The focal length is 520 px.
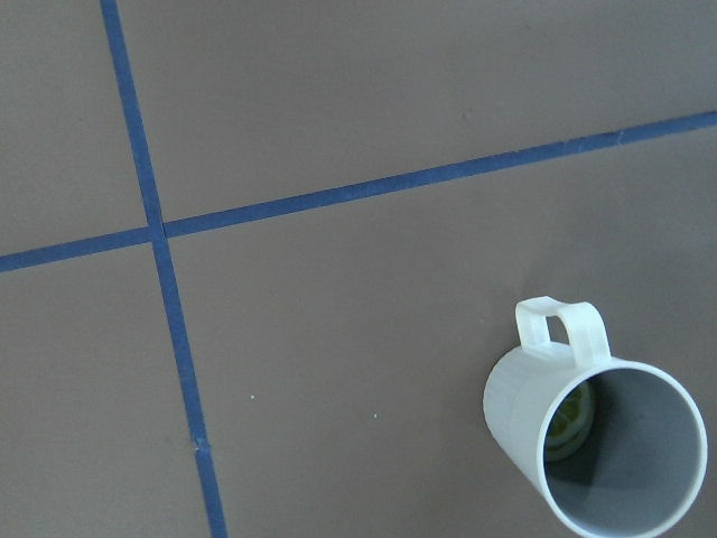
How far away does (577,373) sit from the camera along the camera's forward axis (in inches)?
9.99

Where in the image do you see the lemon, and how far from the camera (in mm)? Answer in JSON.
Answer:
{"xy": [570, 417], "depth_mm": 324}

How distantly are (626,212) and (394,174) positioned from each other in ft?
0.511

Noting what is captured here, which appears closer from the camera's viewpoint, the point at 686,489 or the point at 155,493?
the point at 686,489

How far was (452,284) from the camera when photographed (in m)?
0.338

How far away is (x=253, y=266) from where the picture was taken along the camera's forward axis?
1.086 feet

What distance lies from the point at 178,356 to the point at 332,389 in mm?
99

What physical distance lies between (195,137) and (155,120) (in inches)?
1.07

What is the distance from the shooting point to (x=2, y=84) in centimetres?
32.1

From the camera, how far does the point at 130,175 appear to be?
326mm

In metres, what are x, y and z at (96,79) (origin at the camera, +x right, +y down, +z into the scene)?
(-0.164, -0.121, 0.325)

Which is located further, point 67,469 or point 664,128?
point 664,128

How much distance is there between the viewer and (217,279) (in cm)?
33.0

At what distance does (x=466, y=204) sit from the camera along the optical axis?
339 millimetres

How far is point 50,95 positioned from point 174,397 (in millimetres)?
203

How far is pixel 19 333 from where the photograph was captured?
1.055 ft

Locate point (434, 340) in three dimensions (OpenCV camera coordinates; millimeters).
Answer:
(49, 44, 338)
